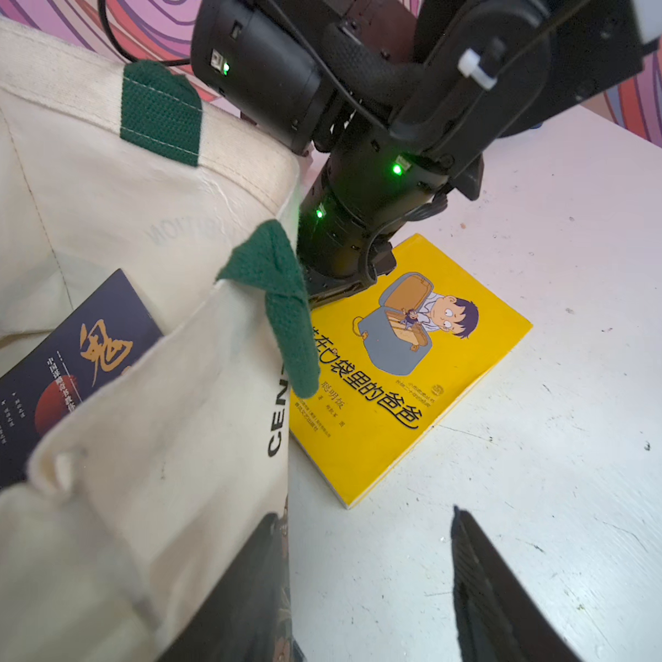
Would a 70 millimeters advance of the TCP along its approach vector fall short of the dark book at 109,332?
yes
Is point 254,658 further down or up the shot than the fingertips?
down
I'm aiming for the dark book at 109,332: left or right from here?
left
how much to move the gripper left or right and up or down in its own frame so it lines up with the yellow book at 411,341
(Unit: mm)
right 43 millimeters, then down 70 millimeters
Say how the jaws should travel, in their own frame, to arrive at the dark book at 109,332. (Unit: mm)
left 169 millimeters, then down 27 millimeters, then forward 156 millimeters
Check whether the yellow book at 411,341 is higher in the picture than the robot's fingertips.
yes
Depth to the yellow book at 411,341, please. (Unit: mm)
~325 millimeters
